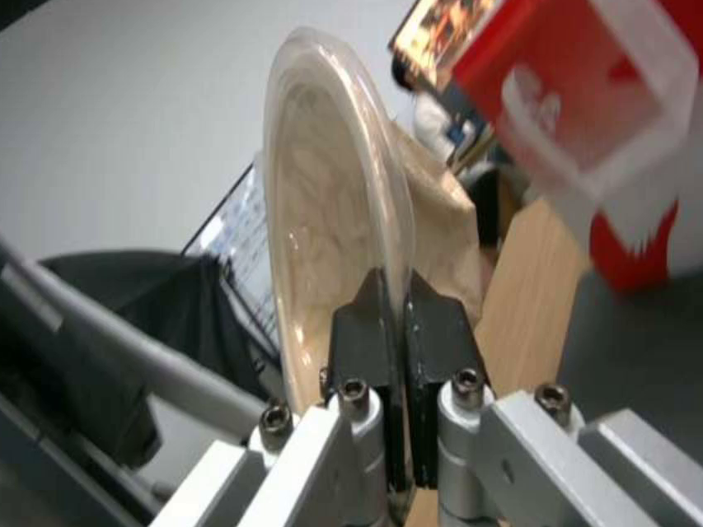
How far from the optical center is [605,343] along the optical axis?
1.491ft

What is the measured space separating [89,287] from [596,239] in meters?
1.01

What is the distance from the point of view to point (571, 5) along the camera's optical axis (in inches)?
11.35

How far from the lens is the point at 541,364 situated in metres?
0.54

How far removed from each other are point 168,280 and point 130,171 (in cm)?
188.5

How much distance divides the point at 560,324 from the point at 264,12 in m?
3.32

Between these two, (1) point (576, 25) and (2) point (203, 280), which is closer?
(1) point (576, 25)

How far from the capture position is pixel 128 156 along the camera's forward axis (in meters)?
2.69

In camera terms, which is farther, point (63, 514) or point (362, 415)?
point (63, 514)

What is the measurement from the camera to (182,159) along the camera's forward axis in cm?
281.3

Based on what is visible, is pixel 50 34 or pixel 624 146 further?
pixel 50 34

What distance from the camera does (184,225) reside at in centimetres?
271.4

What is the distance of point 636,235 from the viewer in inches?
15.37

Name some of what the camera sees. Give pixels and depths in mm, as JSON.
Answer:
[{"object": "takeout bag", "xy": [621, 118], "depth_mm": 320}]

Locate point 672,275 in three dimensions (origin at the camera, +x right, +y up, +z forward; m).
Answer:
(0.324, -0.009, 0.401)

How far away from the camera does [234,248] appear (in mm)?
2622

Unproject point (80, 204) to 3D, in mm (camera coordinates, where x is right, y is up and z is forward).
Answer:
(-1690, 276, 2529)

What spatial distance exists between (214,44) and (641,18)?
328.6 centimetres
